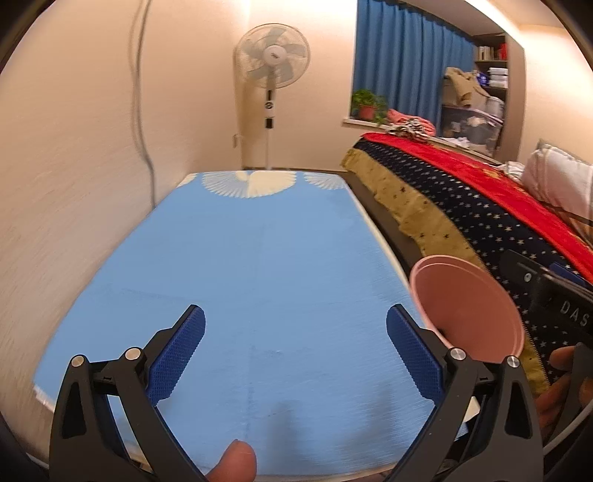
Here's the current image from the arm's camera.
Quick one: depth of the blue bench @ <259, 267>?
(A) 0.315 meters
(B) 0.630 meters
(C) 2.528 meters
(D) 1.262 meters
(A)
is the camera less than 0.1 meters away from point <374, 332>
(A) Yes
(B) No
(B)
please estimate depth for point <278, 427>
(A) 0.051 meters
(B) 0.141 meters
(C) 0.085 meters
(B)
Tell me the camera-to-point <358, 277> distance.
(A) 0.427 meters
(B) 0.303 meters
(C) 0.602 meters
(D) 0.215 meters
(B)
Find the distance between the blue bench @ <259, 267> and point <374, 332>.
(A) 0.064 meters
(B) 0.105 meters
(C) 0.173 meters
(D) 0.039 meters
(C)
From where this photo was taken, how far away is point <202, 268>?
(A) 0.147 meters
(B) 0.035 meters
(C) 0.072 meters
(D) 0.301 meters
(D)
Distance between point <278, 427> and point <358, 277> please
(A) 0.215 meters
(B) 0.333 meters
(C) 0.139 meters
(A)
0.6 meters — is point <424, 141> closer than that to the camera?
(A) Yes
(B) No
(B)
